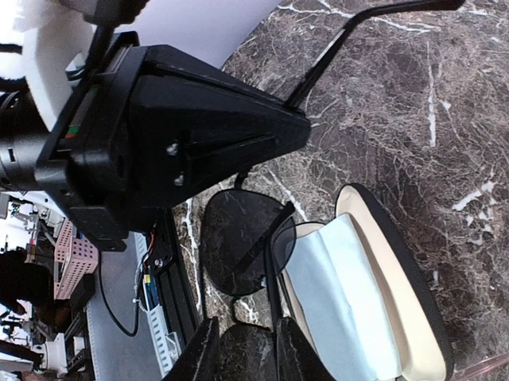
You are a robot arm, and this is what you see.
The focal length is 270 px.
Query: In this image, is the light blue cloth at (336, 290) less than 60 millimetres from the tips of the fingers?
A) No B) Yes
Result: A
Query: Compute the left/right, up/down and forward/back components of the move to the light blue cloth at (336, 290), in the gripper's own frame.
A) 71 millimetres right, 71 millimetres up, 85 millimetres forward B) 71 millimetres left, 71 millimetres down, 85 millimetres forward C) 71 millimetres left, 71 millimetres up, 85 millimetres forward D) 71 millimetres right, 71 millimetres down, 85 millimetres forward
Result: D
